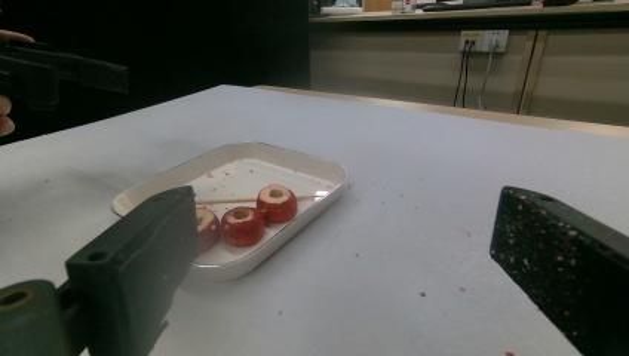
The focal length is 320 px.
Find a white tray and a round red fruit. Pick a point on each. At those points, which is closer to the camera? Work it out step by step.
White tray: at (227, 174), depth ≈ 31.2 cm
Round red fruit: at (244, 223), depth ≈ 20.8 cm
Comparison: 20.8 < 31.2
Closer: round red fruit
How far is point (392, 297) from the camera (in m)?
0.17
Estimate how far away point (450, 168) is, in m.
0.30
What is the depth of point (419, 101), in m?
1.53
